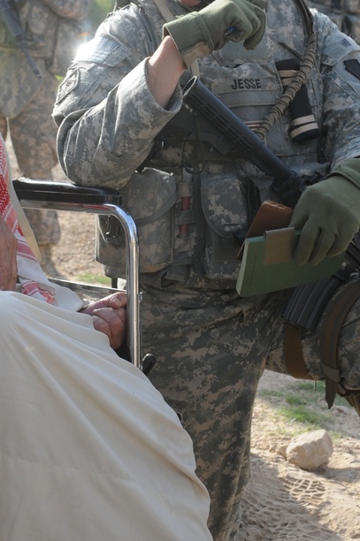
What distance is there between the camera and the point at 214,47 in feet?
9.04

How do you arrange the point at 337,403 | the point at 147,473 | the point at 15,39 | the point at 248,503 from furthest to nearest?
the point at 15,39
the point at 337,403
the point at 248,503
the point at 147,473

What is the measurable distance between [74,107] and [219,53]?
456mm

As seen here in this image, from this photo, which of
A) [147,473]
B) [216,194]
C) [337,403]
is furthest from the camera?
[337,403]

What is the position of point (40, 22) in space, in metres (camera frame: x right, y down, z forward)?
(-0.90, -1.60, 7.47)

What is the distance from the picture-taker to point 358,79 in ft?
10.8

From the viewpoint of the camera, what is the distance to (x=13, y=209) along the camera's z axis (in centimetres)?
288

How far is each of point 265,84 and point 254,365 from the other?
2.52ft

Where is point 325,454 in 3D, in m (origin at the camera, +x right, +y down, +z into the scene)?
(0.52, 0.66, 4.29)

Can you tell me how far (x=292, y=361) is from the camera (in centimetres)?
318

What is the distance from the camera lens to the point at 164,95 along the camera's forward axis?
2.79 metres

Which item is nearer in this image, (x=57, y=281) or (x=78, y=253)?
(x=57, y=281)

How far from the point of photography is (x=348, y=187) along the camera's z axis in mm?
2921

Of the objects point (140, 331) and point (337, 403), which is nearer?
point (140, 331)

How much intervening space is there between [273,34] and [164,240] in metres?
0.68

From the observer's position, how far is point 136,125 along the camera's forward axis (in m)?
2.81

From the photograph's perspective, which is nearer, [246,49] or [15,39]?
[246,49]

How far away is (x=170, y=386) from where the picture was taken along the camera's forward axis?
3.22 metres

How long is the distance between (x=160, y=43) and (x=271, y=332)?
852 millimetres

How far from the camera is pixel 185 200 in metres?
3.16

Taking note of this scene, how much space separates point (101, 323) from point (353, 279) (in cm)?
76

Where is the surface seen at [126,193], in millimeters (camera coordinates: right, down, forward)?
(-142, -207, 3126)

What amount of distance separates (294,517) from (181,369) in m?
0.90
